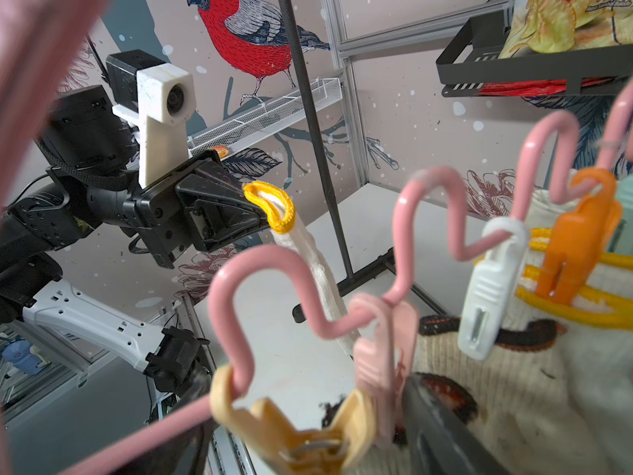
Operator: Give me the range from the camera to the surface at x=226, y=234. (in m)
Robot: roughly 0.236m
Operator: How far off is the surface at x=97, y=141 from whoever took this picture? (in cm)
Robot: roughly 22.8cm
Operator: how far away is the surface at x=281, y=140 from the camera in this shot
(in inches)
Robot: roughly 32.4in
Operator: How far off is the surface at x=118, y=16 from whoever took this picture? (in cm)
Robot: roughly 52.8cm
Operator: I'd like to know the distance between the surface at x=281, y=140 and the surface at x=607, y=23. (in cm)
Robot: roughly 67.5cm
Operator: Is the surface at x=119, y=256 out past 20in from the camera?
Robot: yes
